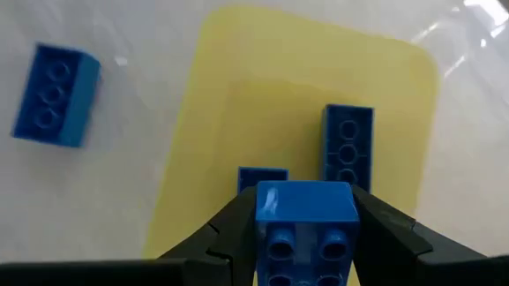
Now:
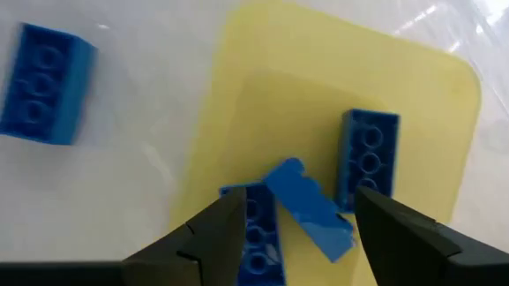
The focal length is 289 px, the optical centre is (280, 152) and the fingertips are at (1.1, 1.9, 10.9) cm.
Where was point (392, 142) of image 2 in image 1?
[368, 134]
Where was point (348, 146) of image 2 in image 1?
[327, 140]
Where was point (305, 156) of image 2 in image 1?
[288, 152]
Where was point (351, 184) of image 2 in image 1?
[331, 175]
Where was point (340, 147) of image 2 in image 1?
[321, 141]
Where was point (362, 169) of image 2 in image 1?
[341, 161]
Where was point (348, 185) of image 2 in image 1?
[328, 176]
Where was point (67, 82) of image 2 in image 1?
[75, 91]
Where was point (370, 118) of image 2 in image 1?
[345, 112]
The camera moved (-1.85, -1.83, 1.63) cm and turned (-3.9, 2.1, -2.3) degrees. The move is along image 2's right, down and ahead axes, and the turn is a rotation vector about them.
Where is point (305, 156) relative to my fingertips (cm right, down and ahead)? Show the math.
Same point in image 1: (288, 152)
Lens distortion: small
Without the rotation = (288, 152) rotated by (3.9, -2.1, 2.3) degrees = (278, 132)
Parallax in x = 278 − 305 = -27 px
Pixels from centre = 278 − 280 = -2 px
Depth = (focal length × move right − pixels from centre × move ahead) / parallax = (289 × (-1.85) − (-2) × 1.63) / (-27) = (-534.65 − (-3.26)) / (-27) = -531.39 / (-27) = 19.7 cm
Right of the camera = (x − centre x) × depth / focal length = (305 − 280) × 19.7 / 289 = 1.7 cm
Down from the camera = (y − centre y) × depth / focal length = (156 − 152) × 19.7 / 289 = 0.3 cm
Offset = (right, down, depth) − fingertips = (1.7, 0.3, 19.7) − (1.1, 1.9, 10.9) = (0.6, -1.6, 8.8) cm
If I closed now, would that point be between the fingertips? no
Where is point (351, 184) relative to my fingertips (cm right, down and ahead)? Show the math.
Same point in image 1: (331, 175)
Lens distortion: small
Without the rotation = (331, 175) rotated by (3.9, -2.1, 2.3) degrees = (319, 157)
Parallax in x = 319 − 351 = -32 px
Pixels from centre = 319 − 280 = 39 px
Depth = (focal length × move right − pixels from centre × move ahead) / parallax = (289 × (-1.85) − 39 × 1.63) / (-32) = (-534.65 − 63.57) / (-32) = -598.22 / (-32) = 18.7 cm
Right of the camera = (x − centre x) × depth / focal length = (351 − 280) × 18.7 / 289 = 4.6 cm
Down from the camera = (y − centre y) × depth / focal length = (184 − 152) × 18.7 / 289 = 2.1 cm
Offset = (right, down, depth) − fingertips = (4.6, 2.1, 18.7) − (1.1, 1.9, 10.9) = (3.5, 0.2, 7.8) cm
If I closed now, would that point be between the fingertips? no
